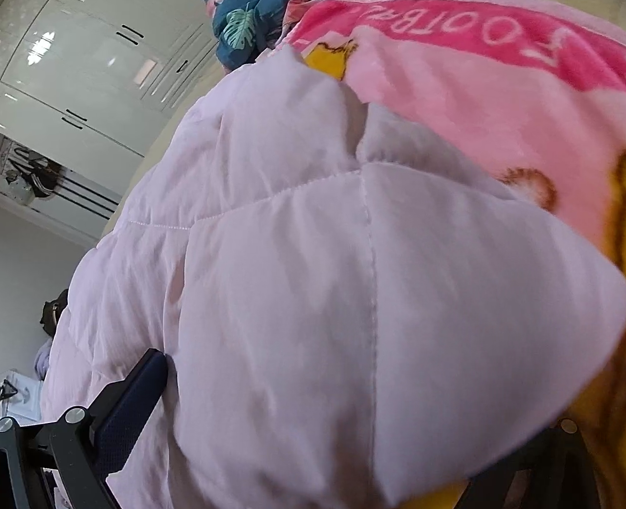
Which one is deeper in the image, pixel (71,102) or pixel (421,74)?
Answer:
Pixel (71,102).
distance camera pixel (84,254)
In metres, please.
Answer:
2.58 m.
what depth is pixel (349,63) at
In metres, please.
Answer:
0.23 m.
So is pixel (180,71) further from the camera than 0.8 m, would you say? Reply YES or NO.
Answer:
YES.
Which is farther out, pixel (209,31) or pixel (46,207)?
Answer:
Pixel (46,207).
I'm wondering how far pixel (71,102) is from pixel (209,31). In metres, please.
Answer:
1.23 m.
